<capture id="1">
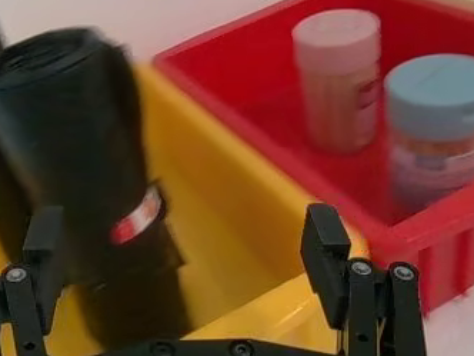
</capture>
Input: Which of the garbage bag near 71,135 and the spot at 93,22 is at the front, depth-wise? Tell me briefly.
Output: The garbage bag near 71,135, it seems.
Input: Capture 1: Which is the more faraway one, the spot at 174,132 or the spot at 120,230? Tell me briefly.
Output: The spot at 174,132, it's more distant.
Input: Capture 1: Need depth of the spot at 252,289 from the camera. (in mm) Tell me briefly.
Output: Roughly 299 millimeters from the viewpoint.
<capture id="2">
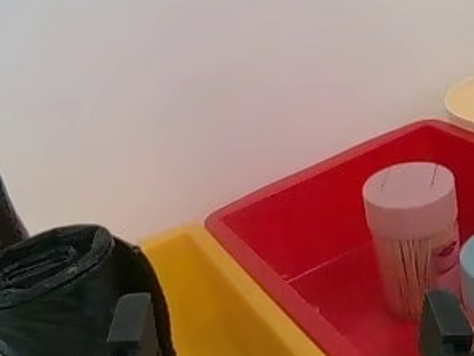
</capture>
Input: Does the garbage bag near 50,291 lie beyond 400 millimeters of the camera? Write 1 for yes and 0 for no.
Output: 0
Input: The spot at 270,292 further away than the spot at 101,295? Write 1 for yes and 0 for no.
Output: 1
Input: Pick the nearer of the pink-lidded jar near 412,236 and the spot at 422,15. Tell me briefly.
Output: I'd say the pink-lidded jar near 412,236.
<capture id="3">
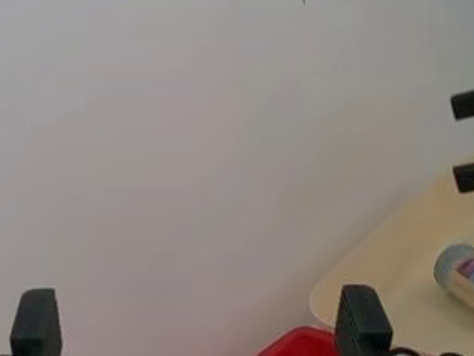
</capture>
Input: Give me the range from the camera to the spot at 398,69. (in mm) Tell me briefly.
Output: 775 millimeters or so.
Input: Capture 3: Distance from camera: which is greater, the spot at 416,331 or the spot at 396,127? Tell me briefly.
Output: The spot at 396,127 is deeper.
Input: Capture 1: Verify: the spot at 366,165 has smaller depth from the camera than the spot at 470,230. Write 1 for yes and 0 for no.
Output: 0
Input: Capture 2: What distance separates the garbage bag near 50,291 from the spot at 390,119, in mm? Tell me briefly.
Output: Roughly 397 millimeters in a straight line.
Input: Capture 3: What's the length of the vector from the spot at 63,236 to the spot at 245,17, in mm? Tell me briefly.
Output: The distance is about 260 millimeters.
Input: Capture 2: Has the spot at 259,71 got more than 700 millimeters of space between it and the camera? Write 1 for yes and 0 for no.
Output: 0
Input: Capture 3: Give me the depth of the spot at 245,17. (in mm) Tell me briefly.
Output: About 609 millimeters.
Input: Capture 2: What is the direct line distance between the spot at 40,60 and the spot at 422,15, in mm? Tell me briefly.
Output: My estimate is 290 millimeters.
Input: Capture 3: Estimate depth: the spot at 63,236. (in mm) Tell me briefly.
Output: Maybe 490 millimeters.
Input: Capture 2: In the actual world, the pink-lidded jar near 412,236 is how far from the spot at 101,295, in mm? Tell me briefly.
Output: Roughly 191 millimeters in a straight line.
